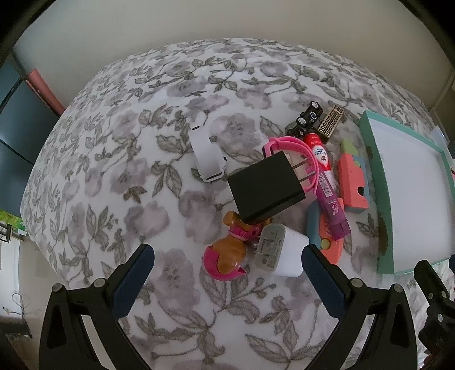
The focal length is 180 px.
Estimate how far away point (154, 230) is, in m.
0.19
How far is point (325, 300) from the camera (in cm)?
7.1
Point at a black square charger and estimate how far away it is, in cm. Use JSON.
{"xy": [264, 187], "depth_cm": 12.7}
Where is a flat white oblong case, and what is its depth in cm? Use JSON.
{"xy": [206, 158], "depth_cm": 17.0}
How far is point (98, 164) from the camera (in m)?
0.24
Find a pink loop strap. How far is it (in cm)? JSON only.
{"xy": [292, 154], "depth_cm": 16.9}
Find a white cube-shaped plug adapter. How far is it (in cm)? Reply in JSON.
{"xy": [279, 250], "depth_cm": 12.6}
